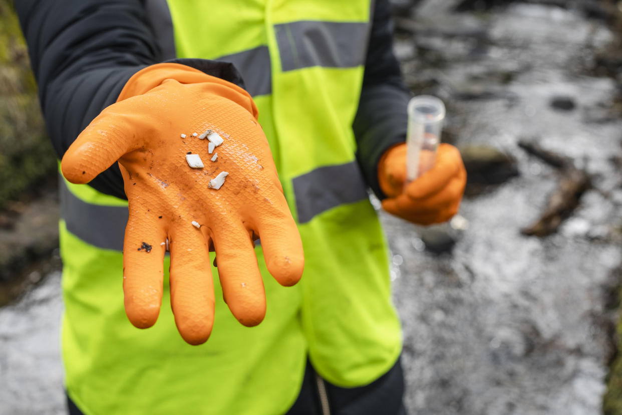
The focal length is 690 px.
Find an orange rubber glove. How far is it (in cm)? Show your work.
Location: (190, 198)
Opposite edges: (145, 68), (245, 325)
Size in the image = sqrt((245 - 145)^2 + (325 - 68)^2) = 276 px
Actual size: about 20.2 cm
Depth = focal length * actual size / size in the image = 690 * 20.2 / 276 = 50.5 cm
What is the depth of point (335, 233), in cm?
67.6
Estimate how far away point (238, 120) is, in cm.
53.4
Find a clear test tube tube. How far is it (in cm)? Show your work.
Location: (423, 134)
Opposite edges: (414, 179), (429, 95)
Size in the image = sqrt((429 - 414)^2 + (179 - 95)^2) = 85 px
Actual size: about 8.9 cm
Depth = focal length * actual size / size in the image = 690 * 8.9 / 85 = 72.2 cm
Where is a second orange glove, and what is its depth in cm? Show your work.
Location: (424, 188)
Opposite edges: (380, 185), (464, 187)
Size in the image = sqrt((464 - 380)^2 + (187 - 185)^2) = 84 px
Actual size: about 8.8 cm
Depth = focal length * actual size / size in the image = 690 * 8.8 / 84 = 72.3 cm
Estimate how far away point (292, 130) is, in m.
0.634
